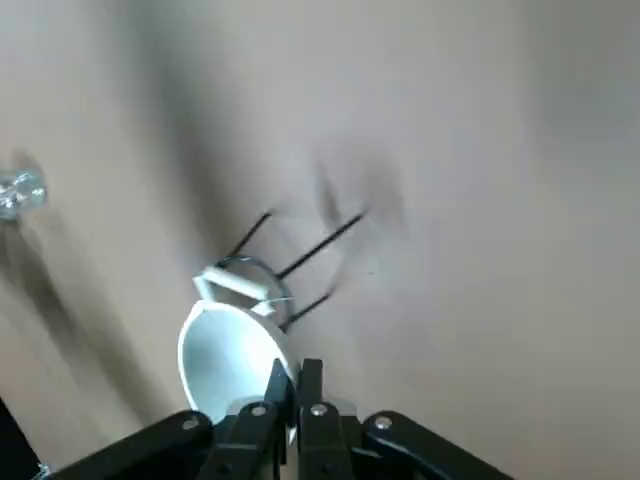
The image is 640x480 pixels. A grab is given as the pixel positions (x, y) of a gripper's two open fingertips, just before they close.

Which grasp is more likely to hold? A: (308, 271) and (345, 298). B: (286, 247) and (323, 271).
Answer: B

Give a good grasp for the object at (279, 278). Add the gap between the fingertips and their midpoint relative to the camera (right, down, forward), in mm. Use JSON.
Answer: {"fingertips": [[298, 247], [317, 266]], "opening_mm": 30, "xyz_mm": [-15, 17, 427]}

